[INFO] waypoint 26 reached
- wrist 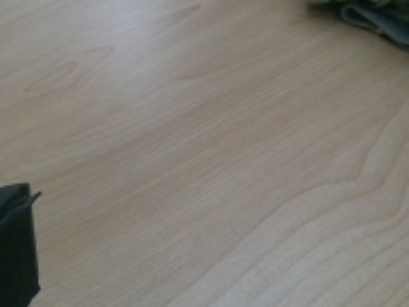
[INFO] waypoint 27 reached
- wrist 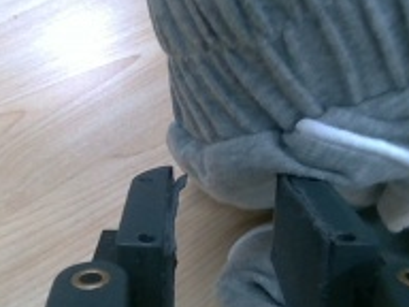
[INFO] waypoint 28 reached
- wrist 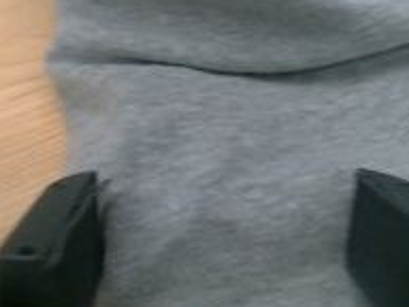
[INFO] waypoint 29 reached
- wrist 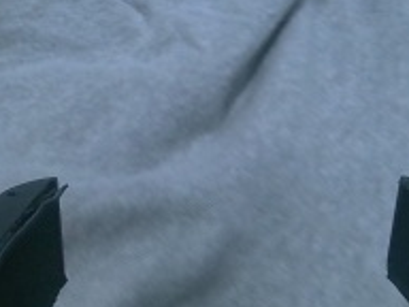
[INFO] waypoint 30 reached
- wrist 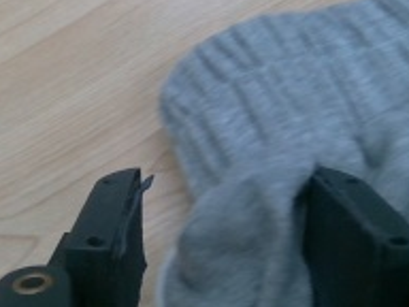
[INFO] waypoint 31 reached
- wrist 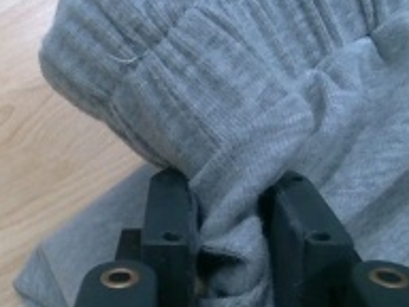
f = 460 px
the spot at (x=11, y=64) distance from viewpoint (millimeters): 232
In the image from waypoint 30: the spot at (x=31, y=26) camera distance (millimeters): 163
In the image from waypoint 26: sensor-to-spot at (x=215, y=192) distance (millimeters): 224
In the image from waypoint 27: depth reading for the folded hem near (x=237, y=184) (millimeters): 110
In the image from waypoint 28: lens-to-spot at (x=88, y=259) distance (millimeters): 80
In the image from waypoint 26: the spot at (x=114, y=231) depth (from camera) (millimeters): 206
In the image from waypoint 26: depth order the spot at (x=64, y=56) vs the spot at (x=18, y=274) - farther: spot at (x=64, y=56)
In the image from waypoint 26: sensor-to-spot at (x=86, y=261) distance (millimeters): 196
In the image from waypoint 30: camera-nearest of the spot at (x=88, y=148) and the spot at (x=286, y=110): spot at (x=286, y=110)
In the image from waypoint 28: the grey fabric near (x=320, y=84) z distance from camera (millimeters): 131
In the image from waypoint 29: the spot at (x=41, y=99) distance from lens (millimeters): 184
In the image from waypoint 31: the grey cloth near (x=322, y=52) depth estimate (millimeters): 112
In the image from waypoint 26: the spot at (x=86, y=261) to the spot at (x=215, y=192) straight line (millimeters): 69
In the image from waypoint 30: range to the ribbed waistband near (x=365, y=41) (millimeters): 127
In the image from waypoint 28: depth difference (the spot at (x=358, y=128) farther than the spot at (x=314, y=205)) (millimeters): 26
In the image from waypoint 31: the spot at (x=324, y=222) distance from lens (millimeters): 82
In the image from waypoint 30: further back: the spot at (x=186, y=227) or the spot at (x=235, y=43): spot at (x=235, y=43)
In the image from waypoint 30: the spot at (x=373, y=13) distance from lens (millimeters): 132
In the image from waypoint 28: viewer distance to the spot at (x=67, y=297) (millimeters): 70
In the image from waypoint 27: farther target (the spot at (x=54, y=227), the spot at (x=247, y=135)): spot at (x=54, y=227)
